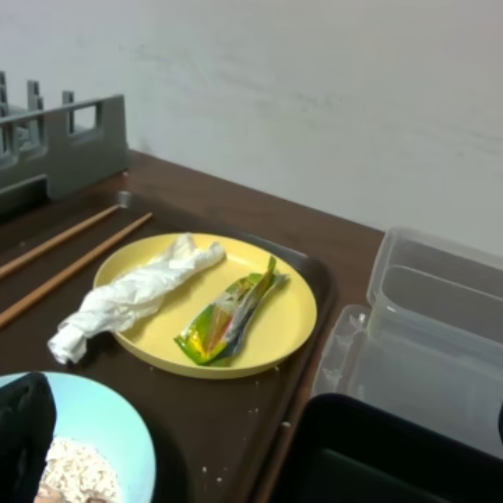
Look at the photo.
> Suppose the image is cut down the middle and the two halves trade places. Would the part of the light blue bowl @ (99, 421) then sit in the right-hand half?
Yes
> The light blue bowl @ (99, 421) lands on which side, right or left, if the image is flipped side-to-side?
Right
